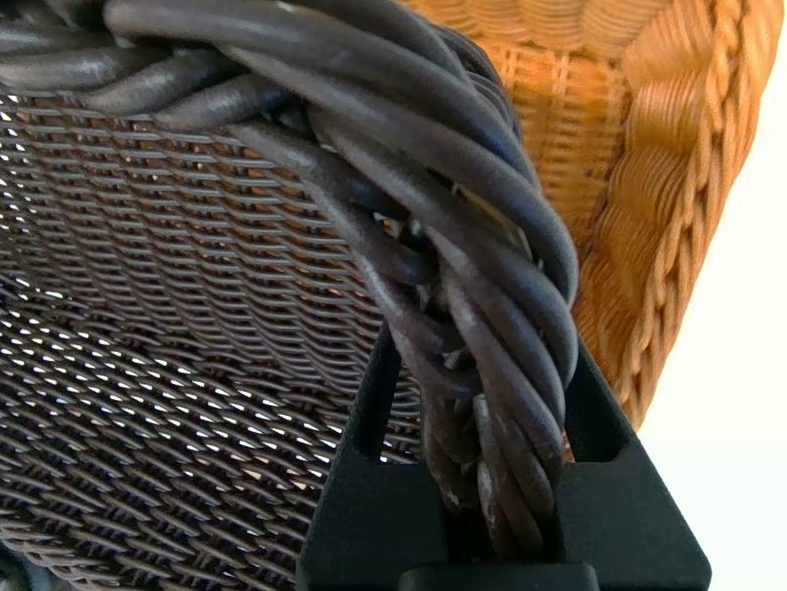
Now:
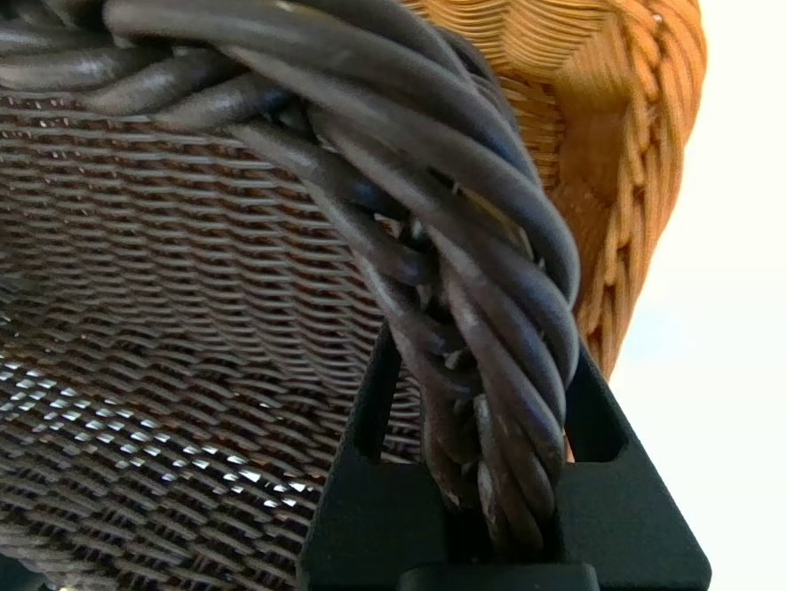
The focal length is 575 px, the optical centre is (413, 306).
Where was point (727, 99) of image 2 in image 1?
[780, 83]
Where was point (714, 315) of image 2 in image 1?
[765, 290]
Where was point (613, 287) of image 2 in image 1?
[688, 231]
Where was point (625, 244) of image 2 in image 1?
[701, 190]
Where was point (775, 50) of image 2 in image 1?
out of view
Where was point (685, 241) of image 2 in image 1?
[737, 218]
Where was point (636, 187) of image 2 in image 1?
[713, 136]
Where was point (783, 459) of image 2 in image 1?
out of view
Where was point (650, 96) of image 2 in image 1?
[732, 50]
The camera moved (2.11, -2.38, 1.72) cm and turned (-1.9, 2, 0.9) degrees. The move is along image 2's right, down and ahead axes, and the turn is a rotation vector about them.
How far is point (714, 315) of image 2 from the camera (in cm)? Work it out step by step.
Match in image 1: (765, 290)
Lens distortion: small
Without the rotation = (765, 290) rotated by (1.9, -2, -0.9) degrees = (738, 266)
Parallax in y = 266 − 315 = -49 px
Pixels from centre = 266 − 306 = -40 px
Depth = (focal length × move down − pixels from centre × move ahead) ÷ parallax = (575 × (-2.38) − (-40) × 1.72) ÷ (-49) = (-1368.5 − (-68.8)) ÷ (-49) = -1299.7 ÷ (-49) = 26.5 cm
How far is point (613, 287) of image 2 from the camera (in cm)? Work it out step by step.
Match in image 1: (688, 231)
Lens distortion: small
Without the rotation = (688, 231) rotated by (1.9, -2, -0.9) degrees = (664, 209)
Parallax in y = 209 − 287 = -78 px
Pixels from centre = 209 − 306 = -97 px
Depth = (focal length × move down − pixels from centre × move ahead) ÷ parallax = (575 × (-2.38) − (-97) × 1.72) ÷ (-78) = (-1368.5 − (-166.84)) ÷ (-78) = -1201.66 ÷ (-78) = 15.4 cm
